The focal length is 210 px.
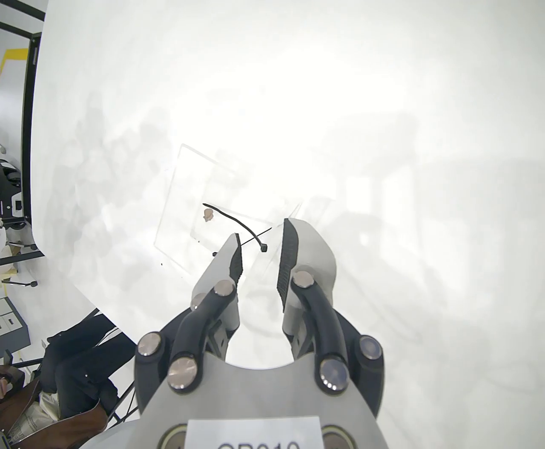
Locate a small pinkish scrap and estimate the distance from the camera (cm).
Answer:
[208,214], 20.3 cm

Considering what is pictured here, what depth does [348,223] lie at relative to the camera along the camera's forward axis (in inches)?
6.23

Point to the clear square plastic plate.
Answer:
[187,191]

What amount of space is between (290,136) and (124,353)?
110.0cm

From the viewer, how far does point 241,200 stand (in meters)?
0.19

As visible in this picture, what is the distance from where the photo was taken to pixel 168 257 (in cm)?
23.2

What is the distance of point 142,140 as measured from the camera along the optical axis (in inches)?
8.74

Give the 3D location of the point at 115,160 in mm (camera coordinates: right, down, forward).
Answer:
(-187, -69, 242)

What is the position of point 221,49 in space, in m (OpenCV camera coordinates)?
(-0.044, -0.147, 0.175)

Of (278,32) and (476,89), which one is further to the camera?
(278,32)

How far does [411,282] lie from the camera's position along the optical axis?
148 millimetres

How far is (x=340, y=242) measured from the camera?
0.16 metres

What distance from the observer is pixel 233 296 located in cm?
8.1

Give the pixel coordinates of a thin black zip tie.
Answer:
(264,248)

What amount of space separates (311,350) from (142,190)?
24.1 centimetres

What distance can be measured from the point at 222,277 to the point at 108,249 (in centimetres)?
26.9

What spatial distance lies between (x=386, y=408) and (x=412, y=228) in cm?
15.7

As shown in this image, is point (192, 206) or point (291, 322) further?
point (192, 206)

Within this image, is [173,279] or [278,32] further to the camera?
[173,279]

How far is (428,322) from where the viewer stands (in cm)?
14.7
